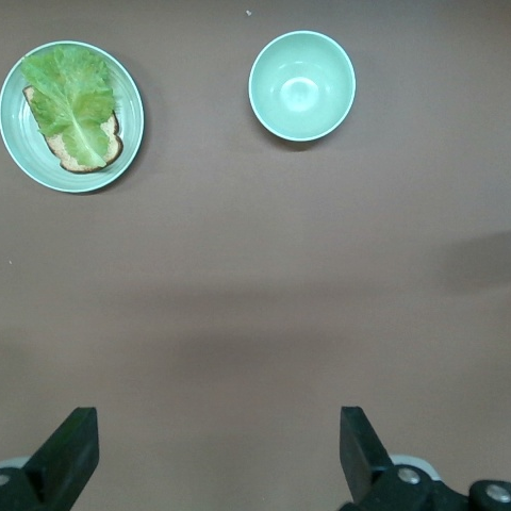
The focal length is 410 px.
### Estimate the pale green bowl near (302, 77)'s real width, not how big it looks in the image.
Approx. 13.6 cm.

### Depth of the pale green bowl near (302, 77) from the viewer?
Approx. 55.5 cm.

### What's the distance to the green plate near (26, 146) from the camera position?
Approx. 57.4 cm.

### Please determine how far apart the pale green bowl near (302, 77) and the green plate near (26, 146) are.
Approx. 39.6 cm.

